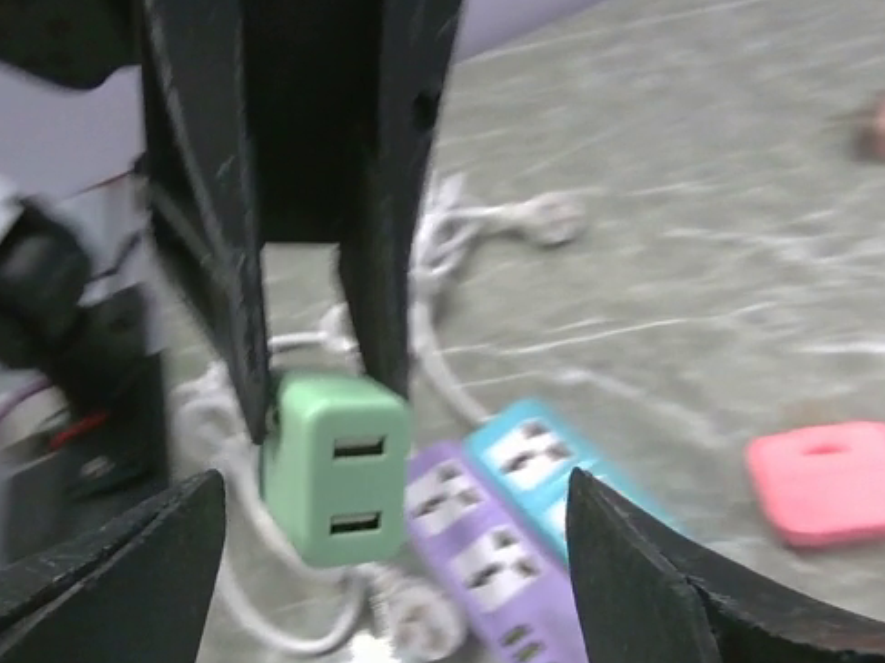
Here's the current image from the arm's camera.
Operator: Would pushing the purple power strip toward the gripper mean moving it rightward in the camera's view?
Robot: No.
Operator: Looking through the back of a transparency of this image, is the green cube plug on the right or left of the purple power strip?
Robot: Right.
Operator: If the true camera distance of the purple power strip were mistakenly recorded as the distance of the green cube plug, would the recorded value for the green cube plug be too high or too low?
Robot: Too high.
